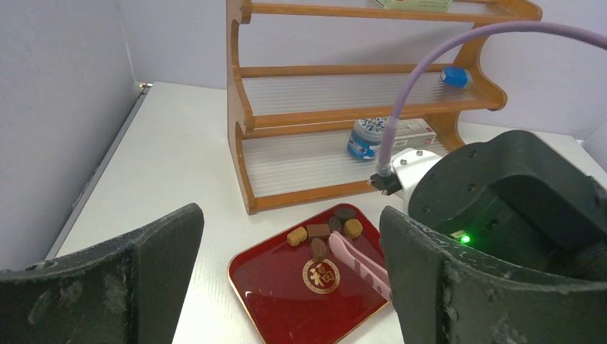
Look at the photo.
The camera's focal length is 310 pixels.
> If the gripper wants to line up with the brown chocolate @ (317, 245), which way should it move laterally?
right
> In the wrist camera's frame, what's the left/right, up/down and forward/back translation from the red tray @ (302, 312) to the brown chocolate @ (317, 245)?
0.023 meters to the right, 0.076 meters up and 0.060 meters forward
